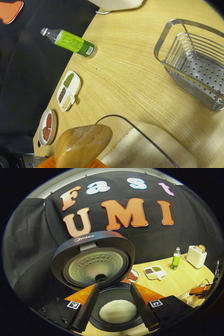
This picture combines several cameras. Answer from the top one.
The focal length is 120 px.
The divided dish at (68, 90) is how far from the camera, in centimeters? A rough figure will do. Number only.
46
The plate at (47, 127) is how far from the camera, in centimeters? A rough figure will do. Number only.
50
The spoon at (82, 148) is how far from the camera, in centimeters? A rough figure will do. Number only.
7
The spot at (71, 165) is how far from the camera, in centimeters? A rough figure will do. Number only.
7
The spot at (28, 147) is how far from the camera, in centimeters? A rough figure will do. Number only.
68
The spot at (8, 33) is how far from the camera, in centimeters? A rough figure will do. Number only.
38
